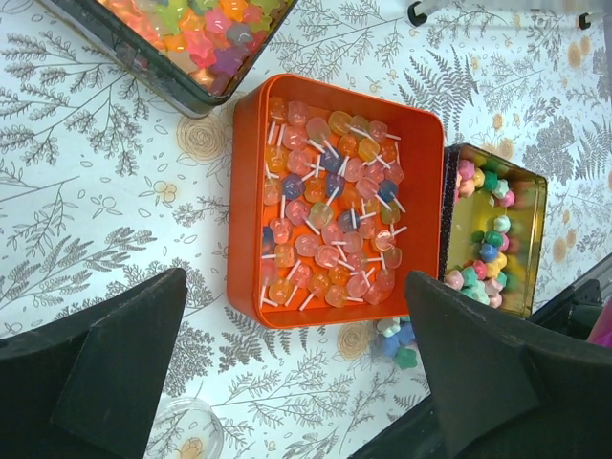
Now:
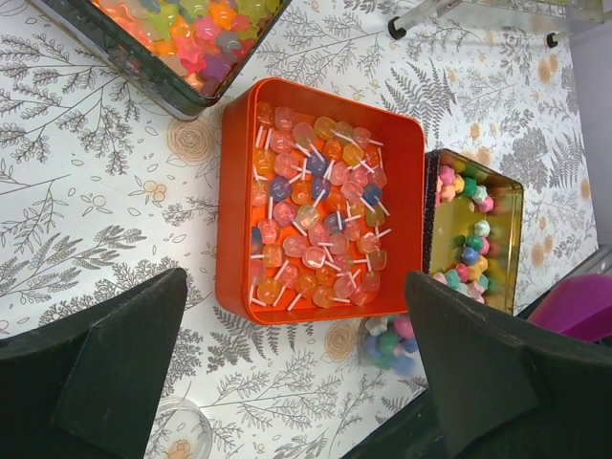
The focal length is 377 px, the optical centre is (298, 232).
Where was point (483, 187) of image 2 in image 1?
[504, 181]
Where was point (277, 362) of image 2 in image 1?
[289, 362]
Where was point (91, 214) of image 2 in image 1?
[101, 216]
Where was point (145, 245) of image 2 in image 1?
[156, 246]
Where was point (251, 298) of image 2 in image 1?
[263, 299]
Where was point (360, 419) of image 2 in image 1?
[371, 417]
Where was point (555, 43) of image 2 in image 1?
[587, 24]
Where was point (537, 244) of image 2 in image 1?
[560, 238]
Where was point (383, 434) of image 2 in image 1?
[395, 431]
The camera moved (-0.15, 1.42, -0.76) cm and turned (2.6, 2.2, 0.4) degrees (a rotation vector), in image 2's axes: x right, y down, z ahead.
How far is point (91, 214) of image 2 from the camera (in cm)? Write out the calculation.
In image 1: (101, 216)
Lens distortion: small
With the camera's turn undone = (101, 216) rotated by (-2.6, -2.2, -0.4) degrees = (82, 234)
Shift in y = 234 − 214 = 20 px
Pixels from centre = 234 − 232 = 2 px
Depth = (focal length × move down − pixels from centre × move ahead) ÷ shift = (377 × 1.42 − 2 × (-0.76)) ÷ 20 = (535.34 − (-1.52)) ÷ 20 = 536.86 ÷ 20 = 26.8 cm
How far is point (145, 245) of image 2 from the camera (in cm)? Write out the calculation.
In image 1: (156, 246)
Lens distortion: small
With the camera's turn undone = (156, 246) rotated by (-2.6, -2.2, -0.4) degrees = (139, 265)
Shift in y = 265 − 245 = 20 px
Pixels from centre = 265 − 232 = 33 px
Depth = (focal length × move down − pixels from centre × move ahead) ÷ shift = (377 × 1.42 − 33 × (-0.76)) ÷ 20 = (535.34 − (-25.08)) ÷ 20 = 560.42 ÷ 20 = 28.0 cm
